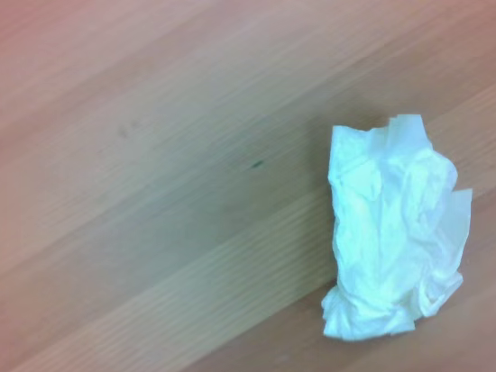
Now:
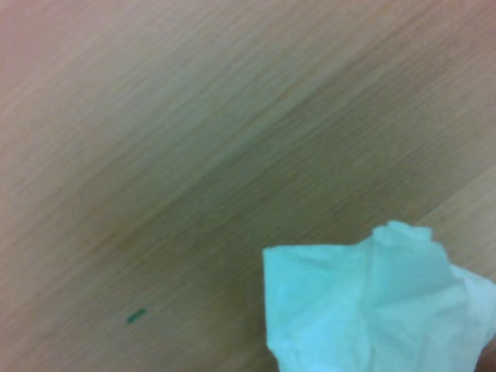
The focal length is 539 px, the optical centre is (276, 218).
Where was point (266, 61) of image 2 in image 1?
[338, 42]
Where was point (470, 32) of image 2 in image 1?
[441, 38]
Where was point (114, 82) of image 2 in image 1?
[263, 45]
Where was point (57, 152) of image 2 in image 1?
[231, 77]
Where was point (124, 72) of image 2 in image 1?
[268, 41]
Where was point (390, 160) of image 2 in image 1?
[395, 98]
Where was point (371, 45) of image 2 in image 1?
[391, 39]
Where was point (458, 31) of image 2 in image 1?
[435, 37]
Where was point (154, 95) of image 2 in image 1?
[282, 53]
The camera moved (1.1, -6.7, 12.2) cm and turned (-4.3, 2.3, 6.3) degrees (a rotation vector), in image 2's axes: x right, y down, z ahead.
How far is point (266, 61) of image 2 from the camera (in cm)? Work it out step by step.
In image 1: (338, 42)
Lens distortion: small
Corrected for the turn = (338, 42) rotated by (4.3, -2.3, -6.3) degrees = (295, -8)
Disparity in y = -8 - 61 = -69 px
Pixels from centre = -8 - 218 = -226 px
Depth = (focal length * move down - pixels from centre * move ahead) / disparity = (539 * (-6.7) - (-226) * 12.2) / (-69) = (-3611.3 - (-2757.2)) / (-69) = -854.1 / (-69) = 12.4 cm
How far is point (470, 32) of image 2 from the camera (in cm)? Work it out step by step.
In image 1: (441, 38)
Lens distortion: small
Corrected for the turn = (441, 38) rotated by (4.3, -2.3, -6.3) degrees = (399, -22)
Disparity in x = 399 - 470 = -71 px
Pixels from centre = 399 - 276 = 123 px
Depth = (focal length * move right - pixels from centre * move ahead) / disparity = (539 * 1.1 - 123 * 12.2) / (-71) = (592.9 - 1500.6) / (-71) = -907.7 / (-71) = 12.8 cm
